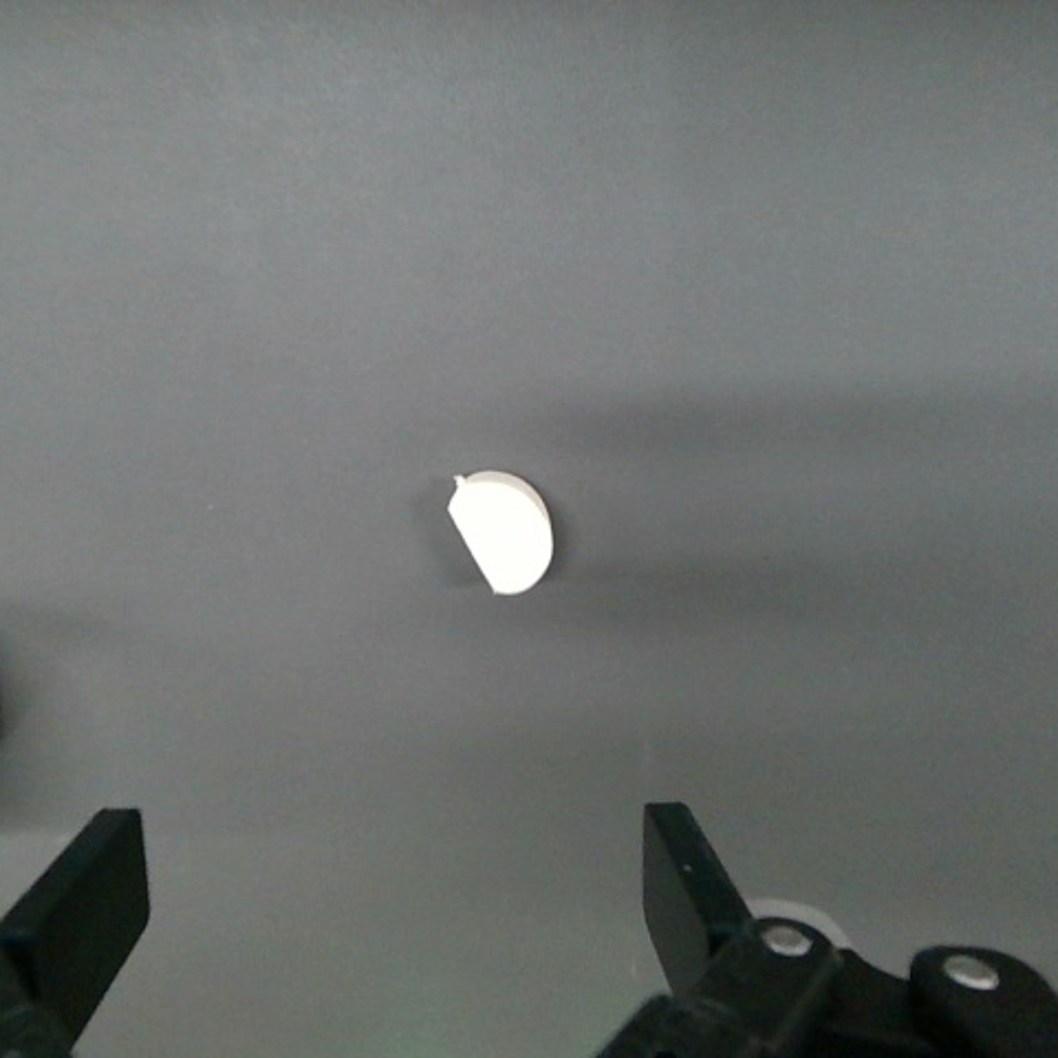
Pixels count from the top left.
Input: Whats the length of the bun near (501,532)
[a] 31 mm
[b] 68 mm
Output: [b] 68 mm
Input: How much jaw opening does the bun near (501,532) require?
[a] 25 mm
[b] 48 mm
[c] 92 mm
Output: [b] 48 mm
